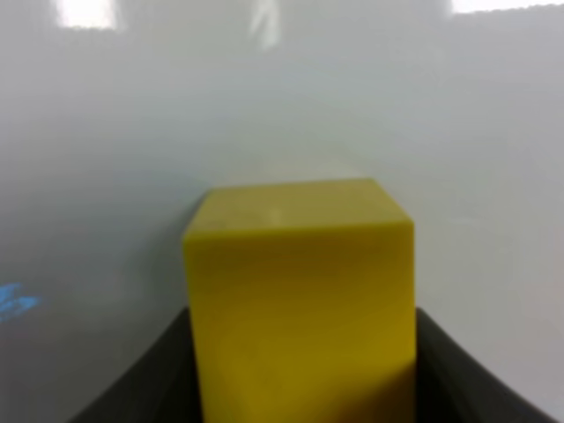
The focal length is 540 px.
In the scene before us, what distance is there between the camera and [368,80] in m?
0.143

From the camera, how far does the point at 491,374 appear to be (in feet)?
0.335

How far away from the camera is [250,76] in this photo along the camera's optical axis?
0.141m

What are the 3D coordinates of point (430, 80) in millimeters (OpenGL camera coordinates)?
(39, 35, -144)

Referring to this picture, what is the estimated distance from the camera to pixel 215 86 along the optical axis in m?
0.141

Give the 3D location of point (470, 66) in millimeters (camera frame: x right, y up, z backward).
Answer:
(49, 39, -144)

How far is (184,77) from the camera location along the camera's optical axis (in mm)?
140

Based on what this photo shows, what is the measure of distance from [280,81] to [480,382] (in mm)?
86

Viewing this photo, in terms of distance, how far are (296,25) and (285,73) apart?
1.2 cm

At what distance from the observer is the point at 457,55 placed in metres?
0.143

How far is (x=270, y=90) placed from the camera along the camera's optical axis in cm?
14.2

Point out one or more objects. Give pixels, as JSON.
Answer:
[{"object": "yellow cube", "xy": [300, 292]}]

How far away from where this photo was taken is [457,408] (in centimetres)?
10.5
